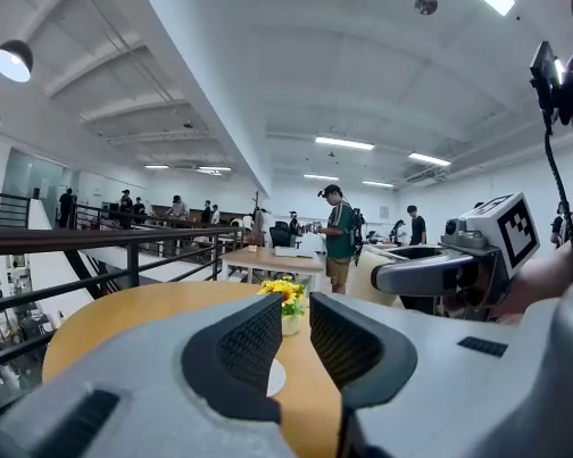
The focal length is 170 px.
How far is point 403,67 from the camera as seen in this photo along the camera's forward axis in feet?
5.527

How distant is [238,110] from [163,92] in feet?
7.030

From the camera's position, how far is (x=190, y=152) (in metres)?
5.248

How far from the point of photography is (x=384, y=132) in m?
3.489

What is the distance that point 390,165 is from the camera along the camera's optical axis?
5128mm

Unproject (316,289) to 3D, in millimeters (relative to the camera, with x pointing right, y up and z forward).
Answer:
(296, -609, 1678)

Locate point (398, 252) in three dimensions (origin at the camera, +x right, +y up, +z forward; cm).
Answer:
(14.2, -3.3, 19.5)

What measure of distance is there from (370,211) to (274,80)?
510.9cm

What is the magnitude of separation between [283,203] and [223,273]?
448.3cm

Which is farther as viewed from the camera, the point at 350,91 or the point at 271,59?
the point at 350,91

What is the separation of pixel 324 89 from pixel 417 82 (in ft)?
5.674

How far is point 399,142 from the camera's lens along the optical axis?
3.784 m

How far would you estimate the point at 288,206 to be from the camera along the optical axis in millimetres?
5902

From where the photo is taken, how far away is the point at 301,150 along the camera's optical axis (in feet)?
16.230

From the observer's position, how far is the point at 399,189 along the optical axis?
5.956 metres

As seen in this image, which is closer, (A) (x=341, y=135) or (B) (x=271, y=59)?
(B) (x=271, y=59)

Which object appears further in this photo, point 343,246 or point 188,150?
point 188,150
